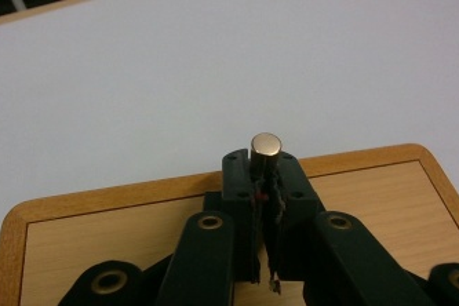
hey, in this photo is the shallow rectangular wooden tray at <378, 200> on the left or right side of the small shiny metal cylinder at <265, 148>?
(A) right
(B) left
=> A
In terms of distance from the camera, is the shallow rectangular wooden tray at <378, 200> closer or farther than the small shiny metal cylinder at <265, 148>?
(A) closer
(B) farther
=> B
Direction in the image for moving the small shiny metal cylinder at <265, 148> to the shallow rectangular wooden tray at <378, 200>? Select up or down.
(A) up
(B) down
=> B
